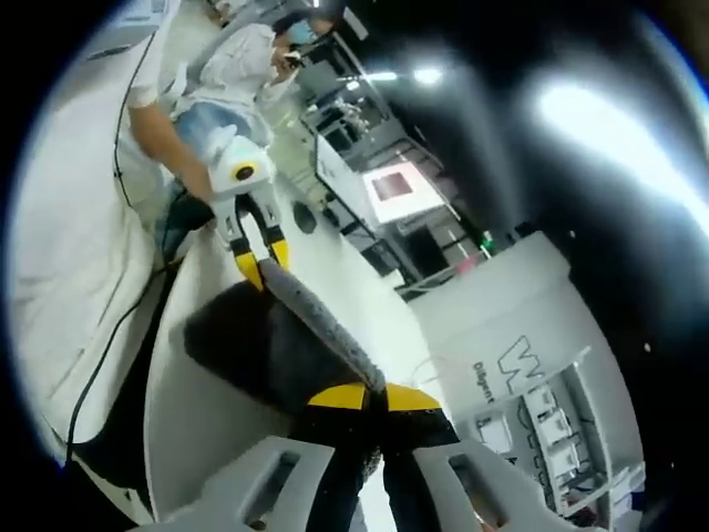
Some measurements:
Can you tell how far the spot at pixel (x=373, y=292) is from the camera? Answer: 33 inches
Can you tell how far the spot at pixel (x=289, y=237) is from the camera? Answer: 20 inches
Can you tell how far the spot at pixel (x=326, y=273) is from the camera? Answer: 23 inches
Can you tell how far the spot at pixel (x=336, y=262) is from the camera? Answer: 27 inches
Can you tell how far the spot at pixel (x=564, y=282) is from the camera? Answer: 84 inches
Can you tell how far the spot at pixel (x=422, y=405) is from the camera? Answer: 3 inches
